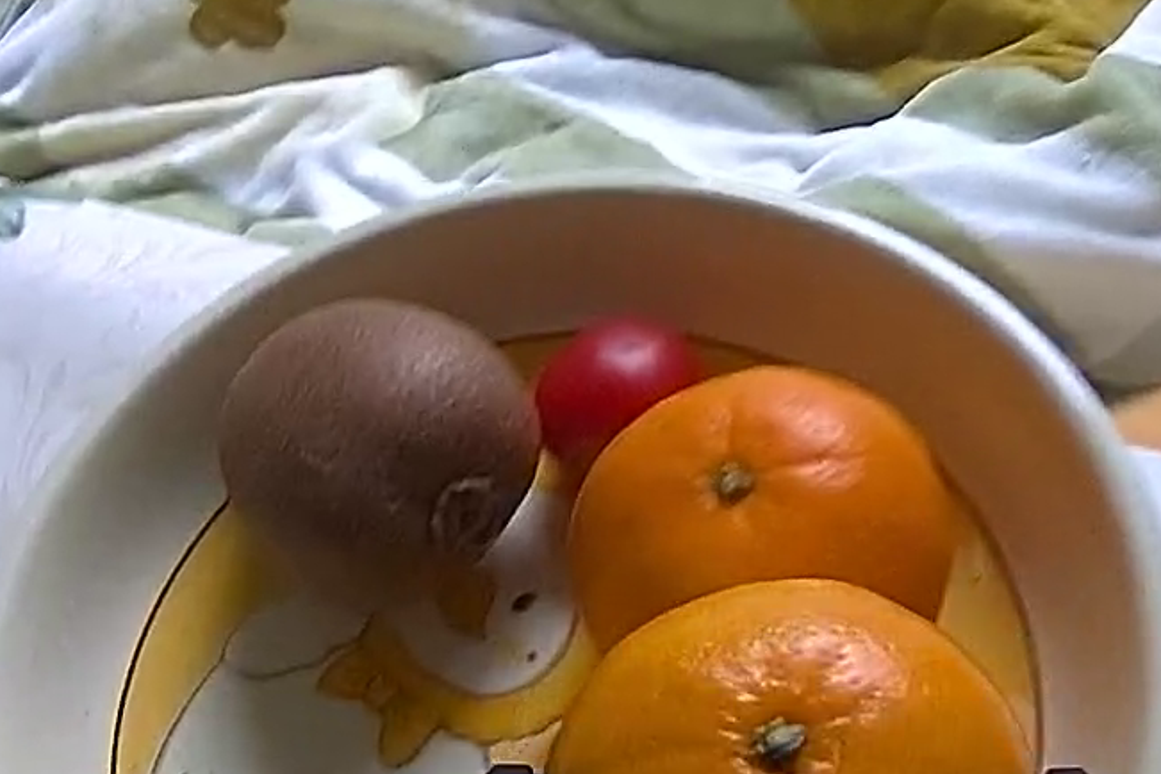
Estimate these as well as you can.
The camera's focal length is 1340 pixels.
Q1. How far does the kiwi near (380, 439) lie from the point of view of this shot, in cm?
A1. ~20.5 centimeters.

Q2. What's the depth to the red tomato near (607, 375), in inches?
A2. ~8.9 inches.

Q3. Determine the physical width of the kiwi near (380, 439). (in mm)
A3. ~50 millimeters.

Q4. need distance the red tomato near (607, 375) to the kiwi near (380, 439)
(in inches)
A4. ~1.6 inches.

